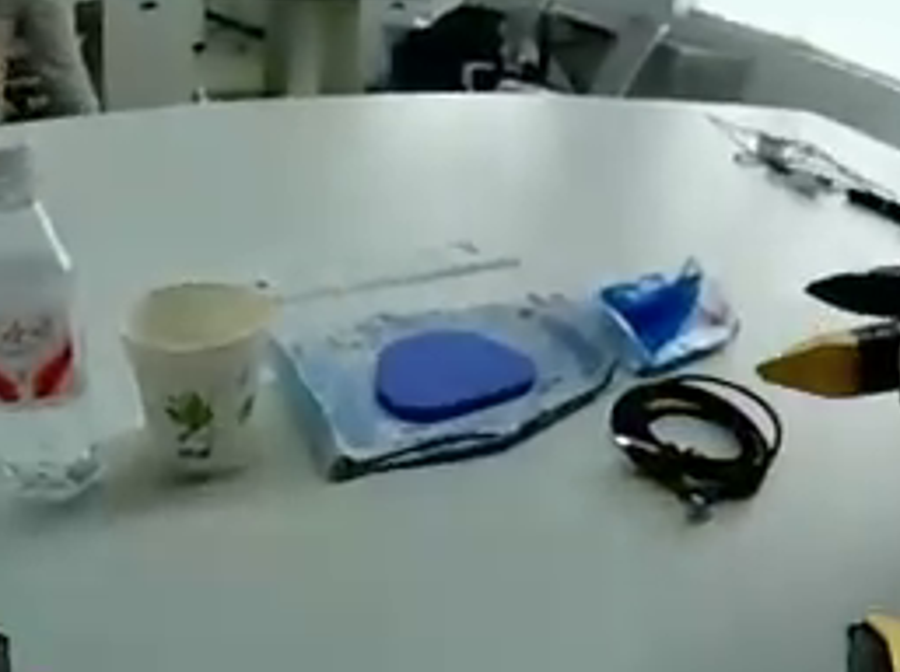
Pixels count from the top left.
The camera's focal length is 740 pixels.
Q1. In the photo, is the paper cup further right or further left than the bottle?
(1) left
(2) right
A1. (2) right

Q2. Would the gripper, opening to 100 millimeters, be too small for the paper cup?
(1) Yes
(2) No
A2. (2) No

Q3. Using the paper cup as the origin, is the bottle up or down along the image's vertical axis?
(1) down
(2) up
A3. (2) up

